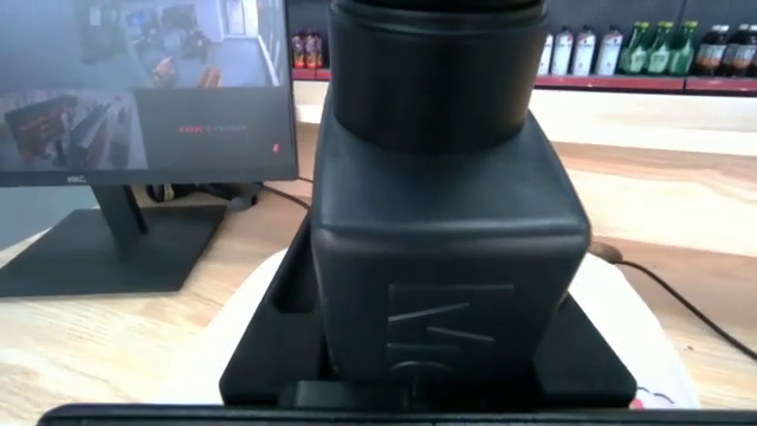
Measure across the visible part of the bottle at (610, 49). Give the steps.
True span ≈ 18.6 cm
Edges: (604, 75), (616, 26)
Span in the image = sqrt((616 - 604)^2 + (75 - 26)^2) = 50 px
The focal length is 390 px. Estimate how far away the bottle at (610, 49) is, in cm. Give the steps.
Distance = focal length * true span / span in the image = 390 * 18.6 / 50 = 145.1 cm
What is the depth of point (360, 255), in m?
0.050
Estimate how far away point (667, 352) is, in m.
0.235
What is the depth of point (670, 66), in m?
1.444
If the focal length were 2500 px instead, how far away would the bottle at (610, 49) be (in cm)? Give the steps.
Distance = focal length * true span / span in the image = 2500 * 18.6 / 50 = 930.0 cm
